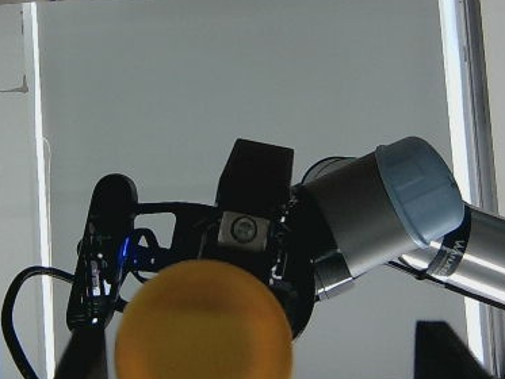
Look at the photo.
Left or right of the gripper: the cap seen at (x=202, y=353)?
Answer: left
